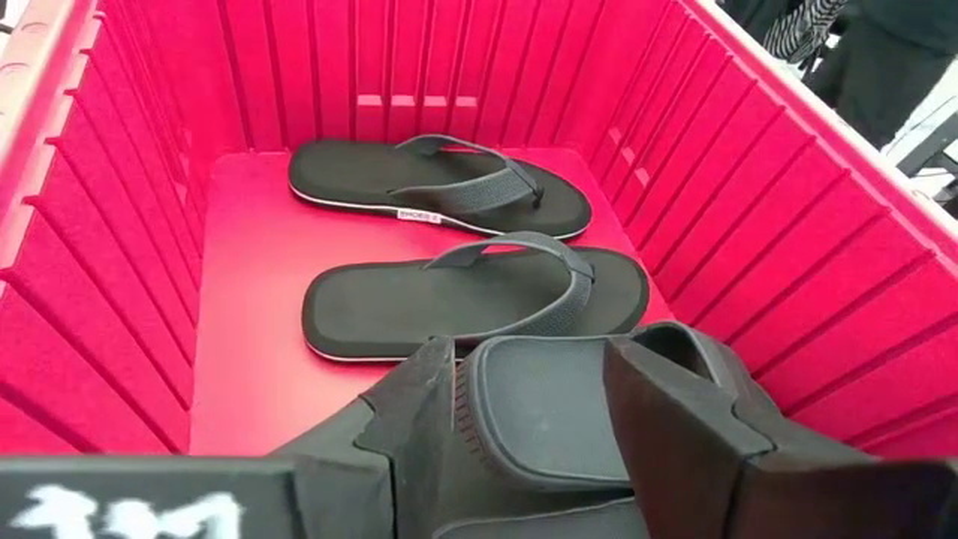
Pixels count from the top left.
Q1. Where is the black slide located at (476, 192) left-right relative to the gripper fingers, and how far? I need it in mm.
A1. Left: 15 mm.

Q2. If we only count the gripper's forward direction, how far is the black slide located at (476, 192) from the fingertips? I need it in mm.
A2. 322 mm.

